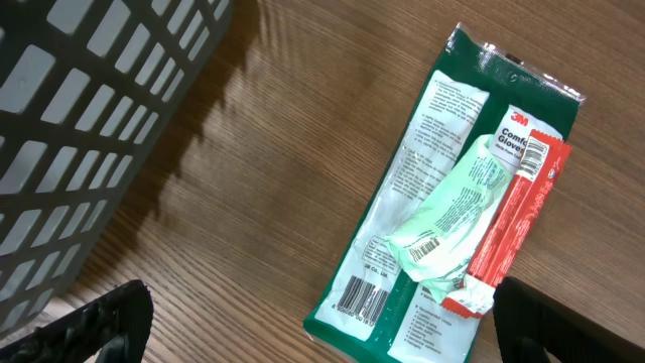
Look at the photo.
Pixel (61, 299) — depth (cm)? 27.5 centimetres
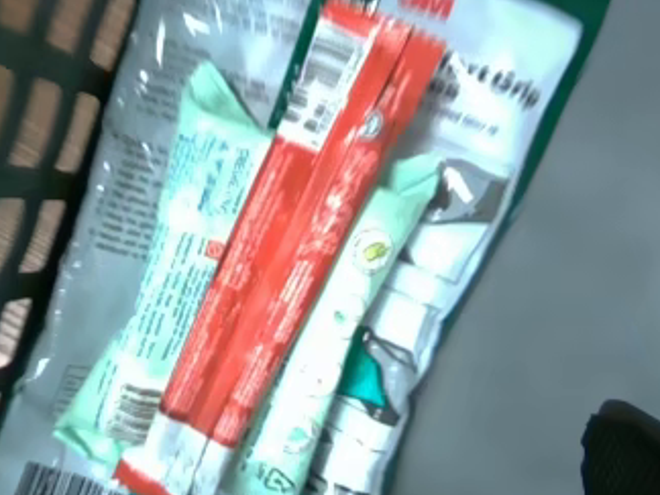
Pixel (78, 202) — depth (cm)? 23.0 centimetres
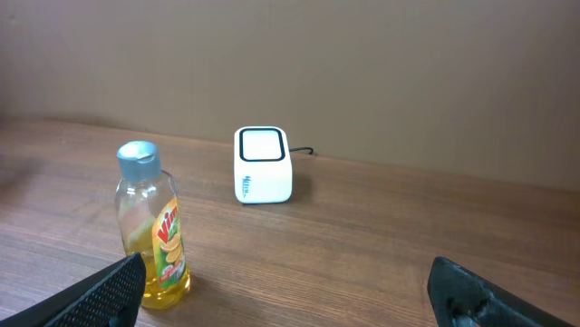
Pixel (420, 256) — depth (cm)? 36.7 centimetres
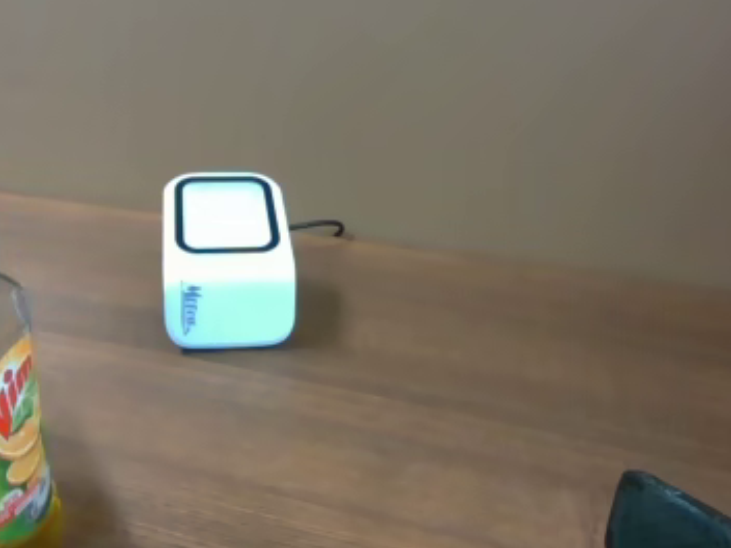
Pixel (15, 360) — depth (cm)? 24.5 centimetres
